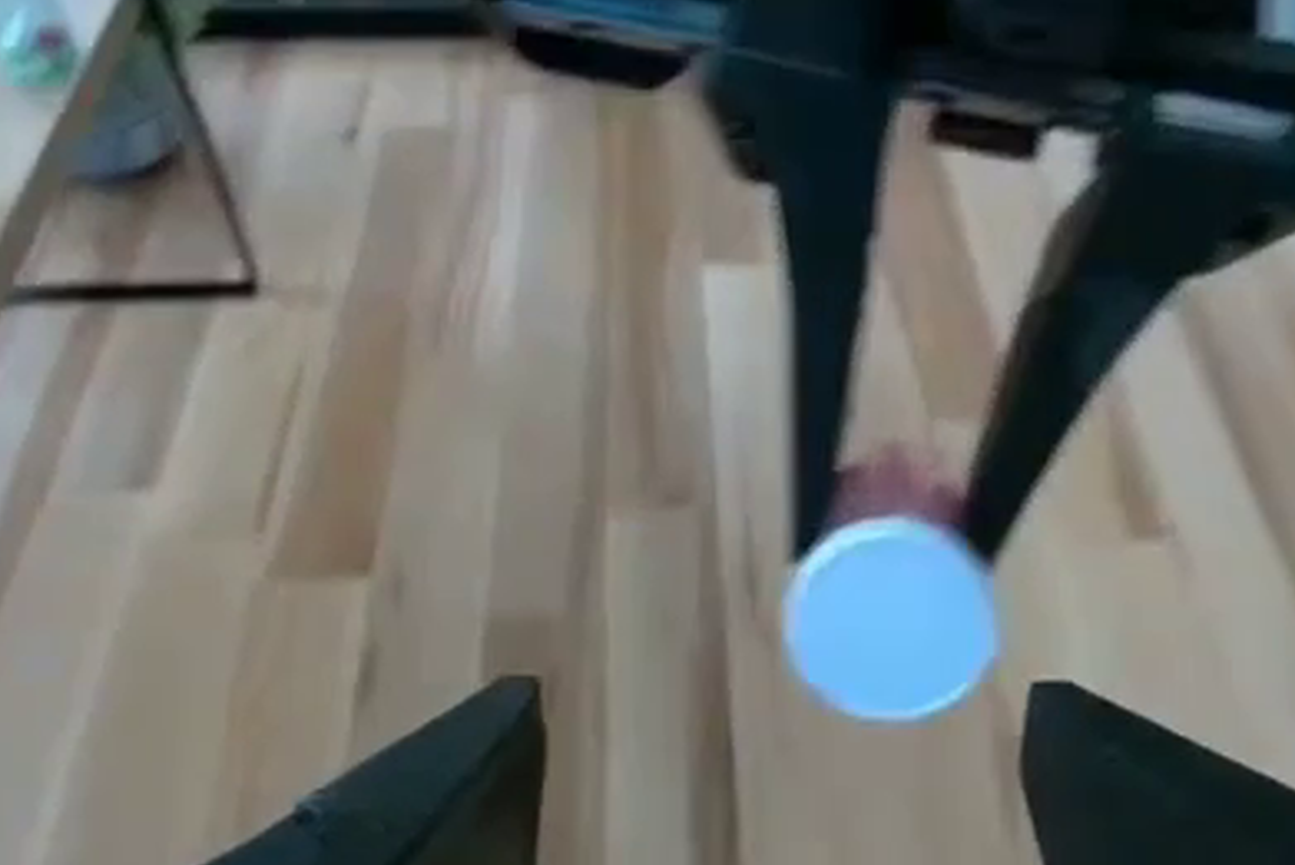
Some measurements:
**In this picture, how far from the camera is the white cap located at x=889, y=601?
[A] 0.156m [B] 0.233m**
A

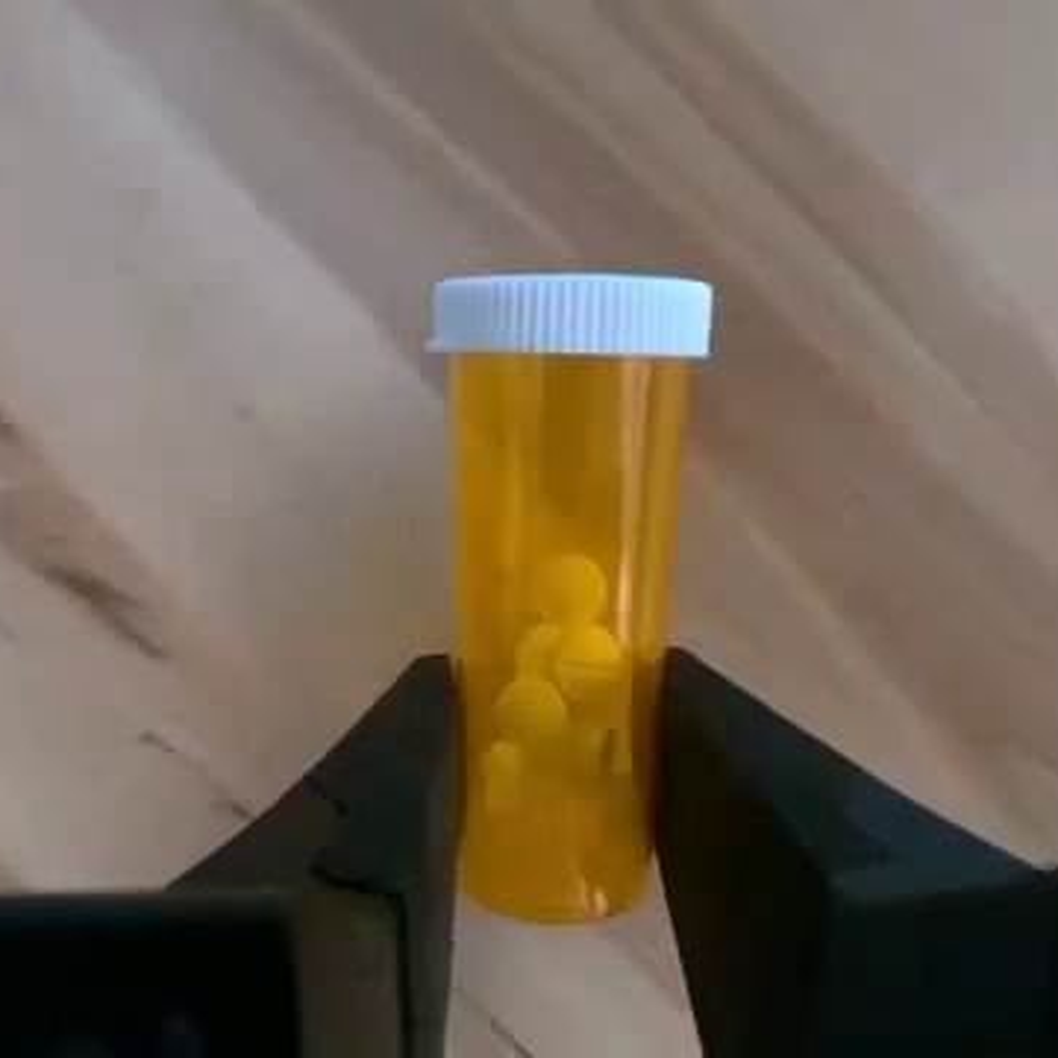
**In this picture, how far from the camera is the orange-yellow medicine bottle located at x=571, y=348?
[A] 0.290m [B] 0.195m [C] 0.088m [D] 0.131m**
C

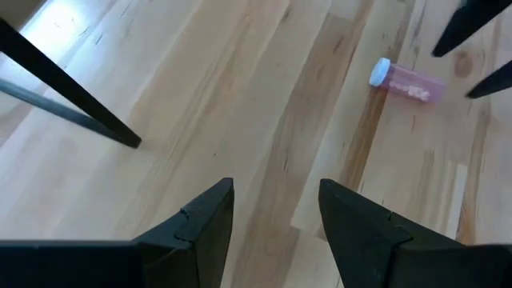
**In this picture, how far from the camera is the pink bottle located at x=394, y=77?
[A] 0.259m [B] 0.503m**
A

